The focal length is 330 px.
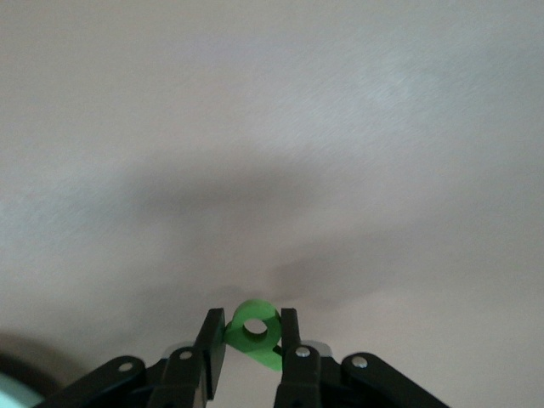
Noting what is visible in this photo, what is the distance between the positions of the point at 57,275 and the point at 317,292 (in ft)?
0.525

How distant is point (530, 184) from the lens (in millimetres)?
187

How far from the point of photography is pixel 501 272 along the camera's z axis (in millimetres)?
195

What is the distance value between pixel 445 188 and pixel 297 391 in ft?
0.486

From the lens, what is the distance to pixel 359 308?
0.200m

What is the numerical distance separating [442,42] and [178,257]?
192 mm

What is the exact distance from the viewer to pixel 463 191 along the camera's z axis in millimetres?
188

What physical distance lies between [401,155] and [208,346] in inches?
5.54

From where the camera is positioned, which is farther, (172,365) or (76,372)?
(76,372)

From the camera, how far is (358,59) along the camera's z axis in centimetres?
17.8

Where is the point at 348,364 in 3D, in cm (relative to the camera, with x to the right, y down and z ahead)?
(2.5, 5.2, 10.7)

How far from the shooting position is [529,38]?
0.174 m

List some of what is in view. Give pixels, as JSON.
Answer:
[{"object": "green letter", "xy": [252, 329]}]

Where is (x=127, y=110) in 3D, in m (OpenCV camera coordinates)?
(-0.083, -0.053, 0.184)

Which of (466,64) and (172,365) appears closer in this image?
(172,365)

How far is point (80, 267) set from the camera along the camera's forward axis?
0.200 meters

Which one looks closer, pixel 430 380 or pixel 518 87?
pixel 518 87

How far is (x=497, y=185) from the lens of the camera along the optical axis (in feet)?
0.614
